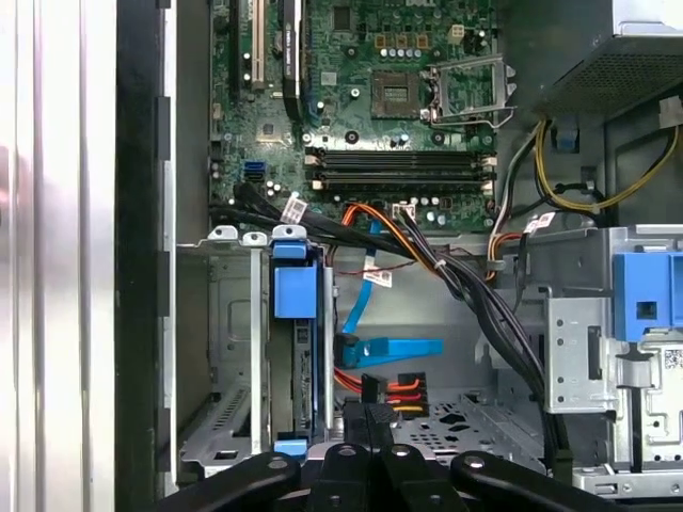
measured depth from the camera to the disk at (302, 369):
8.8 inches.
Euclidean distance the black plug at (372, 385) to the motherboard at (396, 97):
10.4 inches.
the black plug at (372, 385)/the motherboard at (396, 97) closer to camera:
The black plug.
